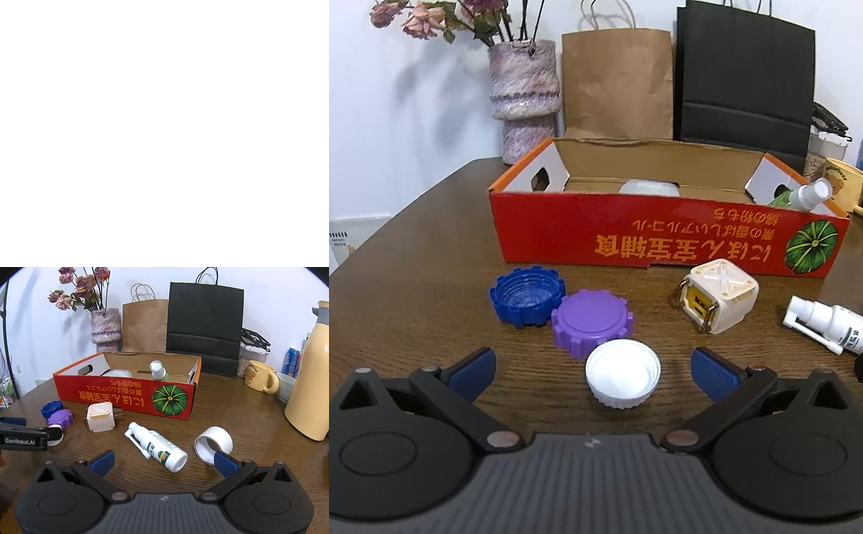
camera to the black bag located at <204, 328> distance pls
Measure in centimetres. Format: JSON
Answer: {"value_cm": 43.8}
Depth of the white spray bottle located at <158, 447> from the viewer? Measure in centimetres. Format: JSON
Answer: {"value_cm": 18.3}
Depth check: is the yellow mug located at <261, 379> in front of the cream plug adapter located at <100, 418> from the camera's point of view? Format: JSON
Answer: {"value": false}
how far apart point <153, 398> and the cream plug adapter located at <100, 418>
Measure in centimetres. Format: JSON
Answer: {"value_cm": 9.3}
